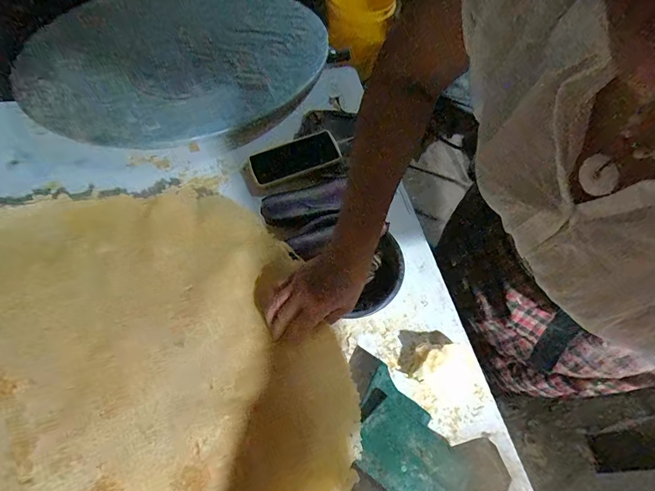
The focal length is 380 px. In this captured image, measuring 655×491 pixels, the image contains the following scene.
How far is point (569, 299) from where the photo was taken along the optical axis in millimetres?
279

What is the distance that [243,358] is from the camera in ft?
1.60

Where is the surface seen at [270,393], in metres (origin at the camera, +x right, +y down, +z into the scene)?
(-0.071, 0.183, 0.466)

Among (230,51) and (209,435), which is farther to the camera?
(230,51)

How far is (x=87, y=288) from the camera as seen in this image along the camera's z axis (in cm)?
53.8

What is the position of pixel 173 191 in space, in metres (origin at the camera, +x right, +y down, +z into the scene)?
(-0.252, -0.088, 0.615)

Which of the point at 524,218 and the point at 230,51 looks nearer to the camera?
the point at 524,218

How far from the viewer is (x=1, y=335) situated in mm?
500

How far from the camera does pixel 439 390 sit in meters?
0.52

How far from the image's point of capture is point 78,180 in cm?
70.0

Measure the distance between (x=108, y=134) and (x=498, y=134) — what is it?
2.546 feet

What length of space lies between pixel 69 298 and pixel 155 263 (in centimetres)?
12.1

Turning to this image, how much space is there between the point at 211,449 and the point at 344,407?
6.42 inches

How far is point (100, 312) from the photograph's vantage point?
521mm

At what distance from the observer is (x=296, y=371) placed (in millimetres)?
478

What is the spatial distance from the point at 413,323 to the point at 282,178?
1.128 feet

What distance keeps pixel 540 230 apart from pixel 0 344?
2.105ft

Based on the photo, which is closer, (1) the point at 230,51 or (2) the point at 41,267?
(2) the point at 41,267

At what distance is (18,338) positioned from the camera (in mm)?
496

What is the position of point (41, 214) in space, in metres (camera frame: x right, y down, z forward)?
(-0.440, -0.048, 0.578)

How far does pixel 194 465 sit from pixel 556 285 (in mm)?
422

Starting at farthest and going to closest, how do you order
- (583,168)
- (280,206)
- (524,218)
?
(280,206), (524,218), (583,168)

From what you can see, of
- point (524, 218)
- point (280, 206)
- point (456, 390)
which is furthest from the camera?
point (280, 206)
